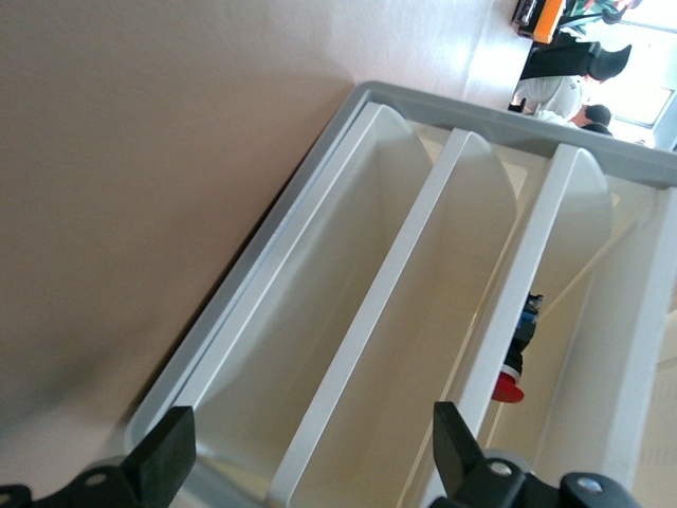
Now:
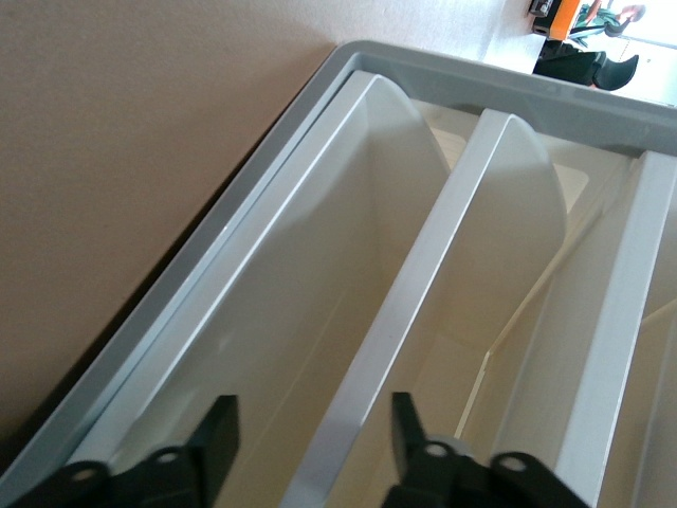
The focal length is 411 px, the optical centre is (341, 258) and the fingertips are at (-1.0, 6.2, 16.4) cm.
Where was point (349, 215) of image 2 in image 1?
[362, 201]
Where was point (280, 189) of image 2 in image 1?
[317, 194]
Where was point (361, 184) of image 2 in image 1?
[371, 179]
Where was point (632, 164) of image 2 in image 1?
[549, 164]
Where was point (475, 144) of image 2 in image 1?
[446, 153]
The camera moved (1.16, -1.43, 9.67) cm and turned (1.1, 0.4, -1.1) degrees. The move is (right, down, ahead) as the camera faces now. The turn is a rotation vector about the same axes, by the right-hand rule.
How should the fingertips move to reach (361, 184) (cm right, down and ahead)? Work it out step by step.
In image 1: (371, 179)
Lens distortion: small
Without the rotation = (371, 179) rotated by (-1.1, -0.4, 1.1) degrees = (369, 188)
Parallax in x = 369 - 361 = 8 px, too small to triangulate
Depth ~ 24.1 cm
Right of the camera = (x - centre x) * depth / focal length = (361 - 341) * 24.1 / 411 = 1.2 cm
Down from the camera = (y - centre y) * depth / focal length = (184 - 258) * 24.1 / 411 = -4.3 cm
From the fingertips = (right, down, depth) - fingertips = (1.2, -4.3, 24.1) - (-1.0, 6.2, 16.4) = (2.2, -10.5, 7.7) cm
Would the fingertips close on that exact spot? no
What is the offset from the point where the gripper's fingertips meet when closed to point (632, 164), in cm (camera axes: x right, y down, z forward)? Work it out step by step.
In image 1: (549, 164)
Lens distortion: small
Without the rotation = (549, 164) rotated by (-1.1, -0.4, 1.1) degrees = (546, 177)
Parallax in x = 546 - 632 = -86 px
Pixels from centre = 546 - 341 = 205 px
Depth = (focal length * move right - pixels from centre * move ahead) / parallax = (411 * 1.16 - 205 * 9.67) / (-86) = (476.76 - 1982.35) / (-86) = -1505.59 / (-86) = 17.5 cm
Right of the camera = (x - centre x) * depth / focal length = (632 - 341) * 17.5 / 411 = 12.4 cm
Down from the camera = (y - centre y) * depth / focal length = (164 - 258) * 17.5 / 411 = -4.0 cm
From the fingertips = (right, down, depth) - fingertips = (12.4, -4.0, 17.5) - (-1.0, 6.2, 16.4) = (13.4, -10.2, 1.1) cm
Would the fingertips close on that exact spot? no
